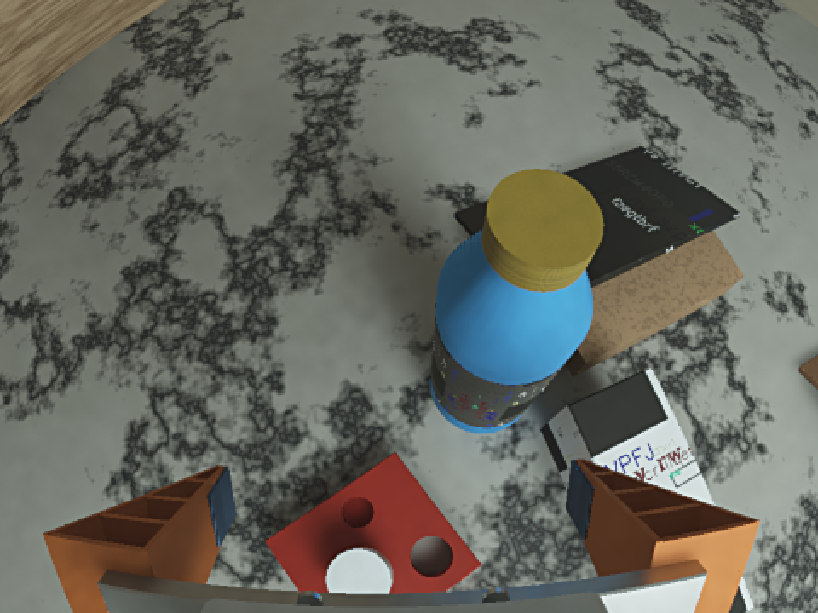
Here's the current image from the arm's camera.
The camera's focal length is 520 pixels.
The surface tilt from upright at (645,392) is 90 degrees.
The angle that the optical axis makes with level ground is 66 degrees.
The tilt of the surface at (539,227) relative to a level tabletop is 0 degrees.
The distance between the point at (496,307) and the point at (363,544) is 13.6 cm.
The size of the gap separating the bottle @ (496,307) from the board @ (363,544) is 3.0 cm.
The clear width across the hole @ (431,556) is 1.9 cm.
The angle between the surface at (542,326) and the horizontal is 66 degrees.
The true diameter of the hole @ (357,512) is 1.5 cm.
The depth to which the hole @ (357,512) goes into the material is 0.8 cm.
